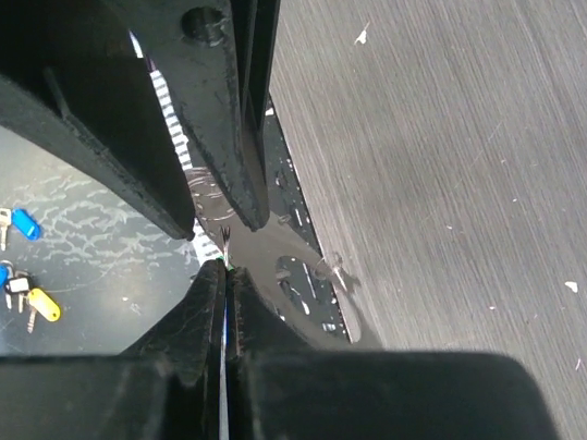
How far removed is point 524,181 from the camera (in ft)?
1.384

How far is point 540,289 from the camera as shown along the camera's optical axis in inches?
16.70

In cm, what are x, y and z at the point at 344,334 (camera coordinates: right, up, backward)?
(4.8, -11.1, -46.6)

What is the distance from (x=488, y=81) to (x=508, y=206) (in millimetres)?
109

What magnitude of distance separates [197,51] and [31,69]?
3.4cm

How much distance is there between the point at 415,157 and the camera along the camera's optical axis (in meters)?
0.441

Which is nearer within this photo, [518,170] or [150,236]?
[518,170]

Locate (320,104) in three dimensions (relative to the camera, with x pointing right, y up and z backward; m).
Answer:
(0.025, 0.111, -0.457)

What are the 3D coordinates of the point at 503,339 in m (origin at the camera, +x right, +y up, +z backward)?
(0.181, -0.103, -0.433)

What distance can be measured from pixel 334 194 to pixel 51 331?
0.382 metres

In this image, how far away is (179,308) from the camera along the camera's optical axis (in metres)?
0.098

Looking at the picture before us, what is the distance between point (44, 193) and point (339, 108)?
0.363m

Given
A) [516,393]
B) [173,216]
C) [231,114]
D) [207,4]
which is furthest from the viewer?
[173,216]

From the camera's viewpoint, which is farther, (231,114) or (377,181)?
(377,181)

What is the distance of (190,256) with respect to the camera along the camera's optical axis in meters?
0.498

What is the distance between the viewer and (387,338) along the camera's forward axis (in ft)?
1.499

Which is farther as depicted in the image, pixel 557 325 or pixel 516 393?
pixel 557 325

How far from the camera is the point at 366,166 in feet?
1.480

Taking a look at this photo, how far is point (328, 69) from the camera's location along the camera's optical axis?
0.454 metres

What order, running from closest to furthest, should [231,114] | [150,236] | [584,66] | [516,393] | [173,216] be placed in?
[516,393] → [231,114] → [173,216] → [584,66] → [150,236]

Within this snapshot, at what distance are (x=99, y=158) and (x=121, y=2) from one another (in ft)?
0.156

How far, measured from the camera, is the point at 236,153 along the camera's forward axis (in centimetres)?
11.8

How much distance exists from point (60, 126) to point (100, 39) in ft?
0.104
